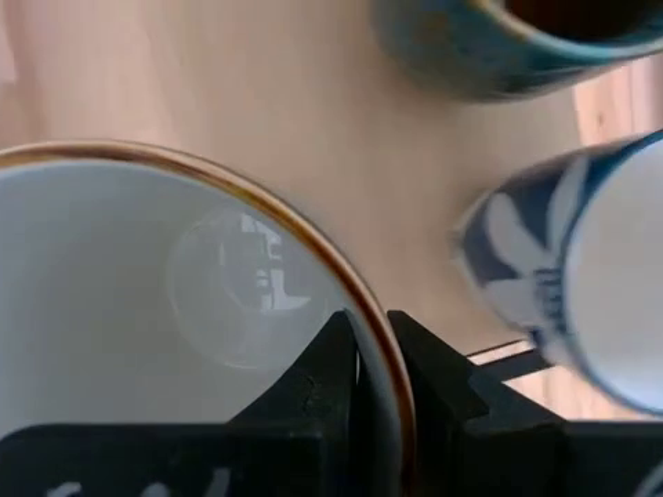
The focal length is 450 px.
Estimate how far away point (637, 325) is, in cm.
12.8
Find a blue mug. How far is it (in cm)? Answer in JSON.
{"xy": [618, 243], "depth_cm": 12.5}
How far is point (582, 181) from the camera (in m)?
0.132
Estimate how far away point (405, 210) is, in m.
0.224
